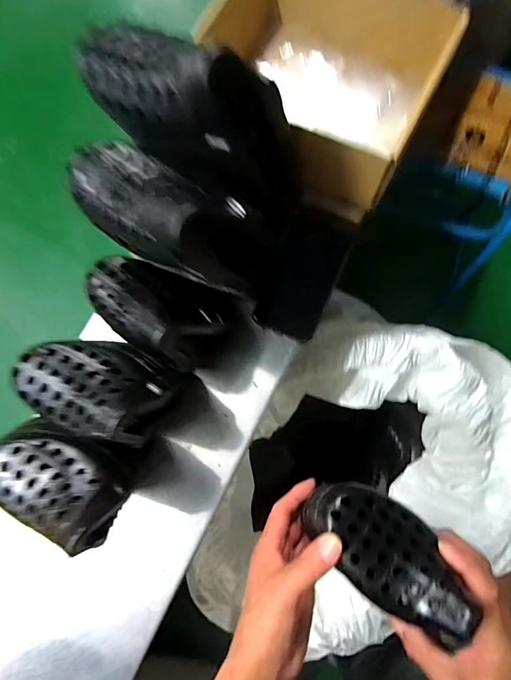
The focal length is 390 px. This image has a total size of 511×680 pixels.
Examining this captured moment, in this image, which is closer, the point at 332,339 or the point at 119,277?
the point at 119,277

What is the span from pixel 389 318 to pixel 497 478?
0.612m

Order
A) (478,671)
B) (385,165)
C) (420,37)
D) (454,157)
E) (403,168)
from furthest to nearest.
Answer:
1. (403,168)
2. (454,157)
3. (420,37)
4. (385,165)
5. (478,671)

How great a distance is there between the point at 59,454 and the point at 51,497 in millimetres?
34

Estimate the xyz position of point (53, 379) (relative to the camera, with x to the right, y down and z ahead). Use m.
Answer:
(-0.170, 0.033, 0.335)

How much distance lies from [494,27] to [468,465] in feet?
4.427

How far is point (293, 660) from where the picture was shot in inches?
12.48

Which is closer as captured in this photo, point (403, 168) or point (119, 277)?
point (119, 277)

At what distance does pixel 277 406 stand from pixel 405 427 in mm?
355

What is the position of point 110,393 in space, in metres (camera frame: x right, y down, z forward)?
(-0.118, 0.044, 0.322)

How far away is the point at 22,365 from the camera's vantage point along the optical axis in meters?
0.337

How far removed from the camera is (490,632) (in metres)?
0.300

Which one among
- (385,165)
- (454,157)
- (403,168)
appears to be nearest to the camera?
(385,165)

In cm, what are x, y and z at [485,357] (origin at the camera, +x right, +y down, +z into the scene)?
(43.3, 3.3, 71.3)

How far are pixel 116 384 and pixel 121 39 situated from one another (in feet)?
0.882

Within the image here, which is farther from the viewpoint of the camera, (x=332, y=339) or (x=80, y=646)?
(x=332, y=339)

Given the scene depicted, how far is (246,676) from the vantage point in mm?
300

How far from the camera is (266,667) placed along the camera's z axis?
0.303 m

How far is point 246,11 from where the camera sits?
0.477 metres

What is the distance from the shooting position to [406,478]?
74.3cm

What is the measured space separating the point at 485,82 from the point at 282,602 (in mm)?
842

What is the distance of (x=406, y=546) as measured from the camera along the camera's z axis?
0.321 m

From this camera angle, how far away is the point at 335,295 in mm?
706
